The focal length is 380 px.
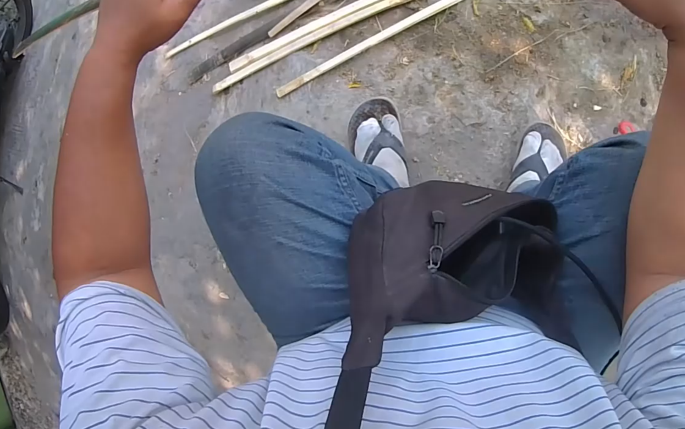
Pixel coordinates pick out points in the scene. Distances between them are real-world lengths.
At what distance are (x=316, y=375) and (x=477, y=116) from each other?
0.586 meters

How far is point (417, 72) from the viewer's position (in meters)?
0.700

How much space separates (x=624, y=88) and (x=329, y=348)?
75.5cm

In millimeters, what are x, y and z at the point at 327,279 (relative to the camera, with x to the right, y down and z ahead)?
(-16, 67, 388)

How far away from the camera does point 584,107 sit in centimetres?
62.8

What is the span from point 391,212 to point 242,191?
0.476 feet

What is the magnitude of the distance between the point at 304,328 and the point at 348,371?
177 mm

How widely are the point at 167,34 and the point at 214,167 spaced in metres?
0.139

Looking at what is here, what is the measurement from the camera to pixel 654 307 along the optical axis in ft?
0.704

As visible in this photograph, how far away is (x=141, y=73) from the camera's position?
83.2cm

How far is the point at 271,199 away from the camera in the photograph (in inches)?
14.29

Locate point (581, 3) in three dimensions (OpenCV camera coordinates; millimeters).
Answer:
(515, -460, 604)

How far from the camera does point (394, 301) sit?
26.7cm

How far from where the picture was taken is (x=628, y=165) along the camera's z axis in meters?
0.279

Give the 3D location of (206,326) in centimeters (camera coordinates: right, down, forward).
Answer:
(-34.3, 28.0, 86.9)

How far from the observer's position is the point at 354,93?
2.410 feet

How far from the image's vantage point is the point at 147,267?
0.312 m

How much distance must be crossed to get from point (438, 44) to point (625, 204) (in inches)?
21.19
